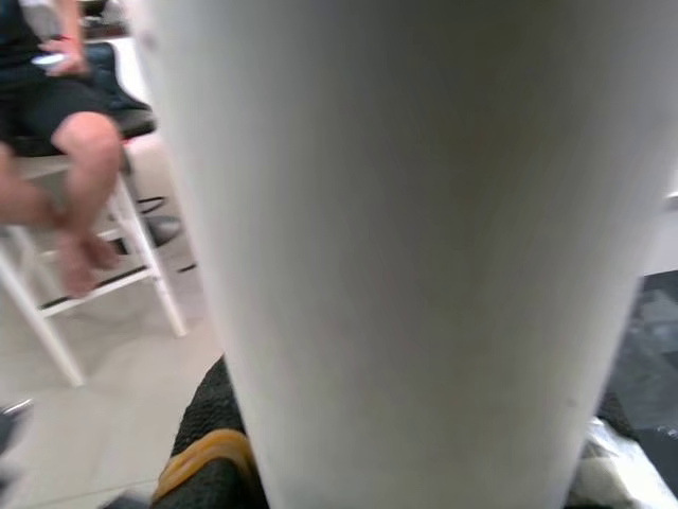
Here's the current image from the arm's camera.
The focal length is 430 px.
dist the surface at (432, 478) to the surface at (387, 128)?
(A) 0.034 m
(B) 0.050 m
B
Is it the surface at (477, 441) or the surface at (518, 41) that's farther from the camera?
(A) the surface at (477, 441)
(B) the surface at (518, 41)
A
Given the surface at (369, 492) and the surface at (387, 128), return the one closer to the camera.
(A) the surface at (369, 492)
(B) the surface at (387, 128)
B
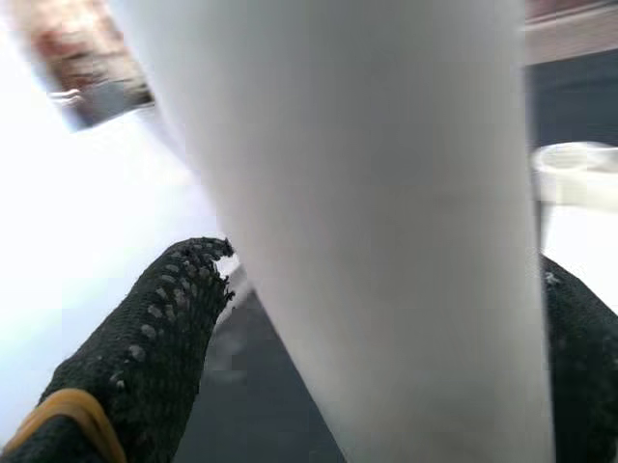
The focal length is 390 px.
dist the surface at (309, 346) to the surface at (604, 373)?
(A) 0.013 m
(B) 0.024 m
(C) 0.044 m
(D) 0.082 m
C
